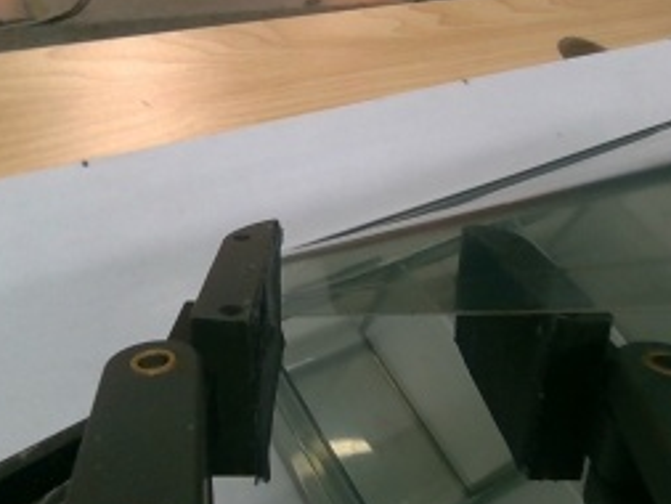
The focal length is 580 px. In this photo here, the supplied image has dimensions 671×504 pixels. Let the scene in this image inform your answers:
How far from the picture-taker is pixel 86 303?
0.595 ft

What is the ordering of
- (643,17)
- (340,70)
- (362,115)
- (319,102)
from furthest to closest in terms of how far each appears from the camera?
(643,17) → (340,70) → (319,102) → (362,115)

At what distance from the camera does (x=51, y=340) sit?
6.74 inches

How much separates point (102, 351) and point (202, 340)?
11.2cm

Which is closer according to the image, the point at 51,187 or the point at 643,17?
the point at 51,187

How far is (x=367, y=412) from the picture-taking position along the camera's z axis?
0.183 meters

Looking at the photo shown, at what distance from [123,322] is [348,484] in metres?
0.086

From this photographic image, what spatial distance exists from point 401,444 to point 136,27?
1430 mm

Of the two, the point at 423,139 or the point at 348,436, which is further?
the point at 423,139

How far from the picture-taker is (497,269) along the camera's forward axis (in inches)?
3.18

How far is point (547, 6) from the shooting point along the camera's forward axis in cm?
44.2

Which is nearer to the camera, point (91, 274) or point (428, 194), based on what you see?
point (91, 274)

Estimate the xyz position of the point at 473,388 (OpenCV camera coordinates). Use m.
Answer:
(0.046, 0.046, 0.195)

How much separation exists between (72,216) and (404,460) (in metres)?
0.139

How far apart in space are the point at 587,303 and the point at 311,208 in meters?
0.166

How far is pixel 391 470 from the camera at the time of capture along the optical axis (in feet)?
0.567

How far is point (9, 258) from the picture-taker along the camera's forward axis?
18.4cm

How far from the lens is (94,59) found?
0.285 m

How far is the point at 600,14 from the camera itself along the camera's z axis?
0.457 metres

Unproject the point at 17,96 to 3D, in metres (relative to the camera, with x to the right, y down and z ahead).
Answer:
(-0.145, -0.070, 0.256)

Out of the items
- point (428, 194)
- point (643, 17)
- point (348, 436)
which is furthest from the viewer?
point (643, 17)

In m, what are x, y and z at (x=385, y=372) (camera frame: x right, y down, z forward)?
(0.017, 0.040, 0.192)

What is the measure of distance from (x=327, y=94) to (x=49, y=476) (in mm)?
273
